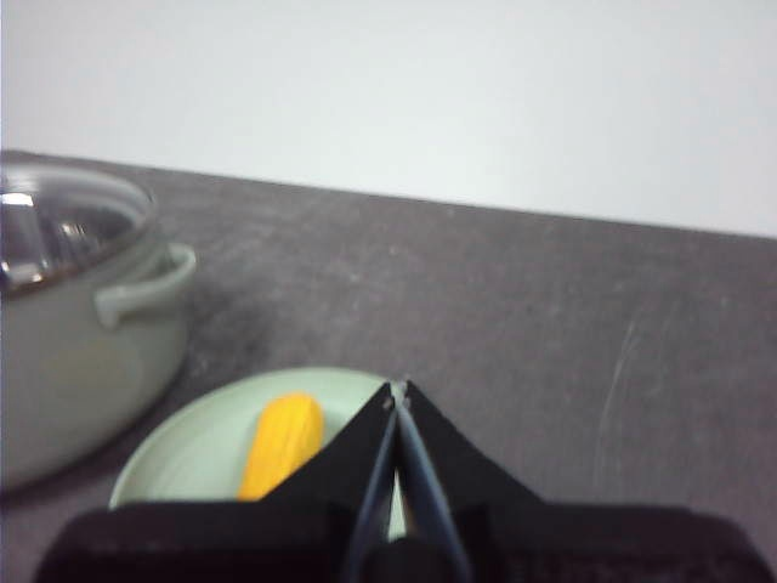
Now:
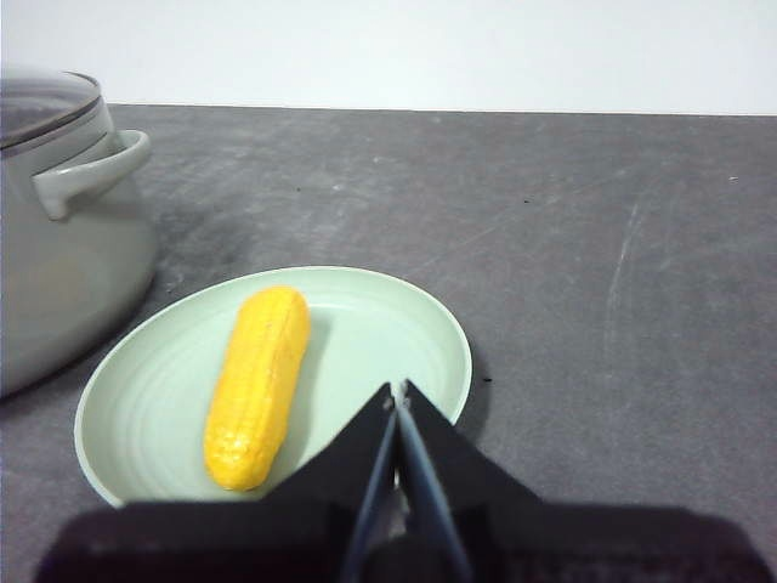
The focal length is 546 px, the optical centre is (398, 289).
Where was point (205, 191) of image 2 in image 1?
[231, 271]
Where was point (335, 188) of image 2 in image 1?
[353, 279]
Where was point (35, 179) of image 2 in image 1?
[97, 294]
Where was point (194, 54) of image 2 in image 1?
[230, 131]
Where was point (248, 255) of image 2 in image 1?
[268, 345]
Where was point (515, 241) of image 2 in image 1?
[517, 352]
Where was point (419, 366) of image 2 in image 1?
hidden
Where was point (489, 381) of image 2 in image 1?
hidden
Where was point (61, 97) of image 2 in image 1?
[117, 199]
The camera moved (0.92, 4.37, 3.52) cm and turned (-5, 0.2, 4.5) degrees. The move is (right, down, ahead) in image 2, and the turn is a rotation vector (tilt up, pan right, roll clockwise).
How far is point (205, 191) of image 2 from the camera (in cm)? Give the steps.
Match in image 1: (231, 271)
Lens distortion: small
Corrected for the turn = (231, 271) rotated by (5, -0.2, -4.5) degrees = (225, 236)
Disparity in y = 236 - 191 = 45 px
Pixels from centre = 236 - 289 = -53 px
Depth = (focal length * move down - pixels from centre * move ahead) / disparity = (546 * 4.37 - (-53) * 3.52) / 45 = (2386.02 - (-186.56)) / 45 = 2572.58 / 45 = 57.2 cm
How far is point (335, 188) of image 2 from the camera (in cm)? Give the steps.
Match in image 1: (353, 279)
Lens distortion: small
Corrected for the turn = (353, 279) rotated by (5, -0.2, -4.5) degrees = (348, 235)
Disparity in y = 235 - 188 = 47 px
Pixels from centre = 235 - 289 = -54 px
Depth = (focal length * move down - pixels from centre * move ahead) / disparity = (546 * 4.37 - (-54) * 3.52) / 47 = (2386.02 - (-190.08)) / 47 = 2576.1 / 47 = 54.8 cm
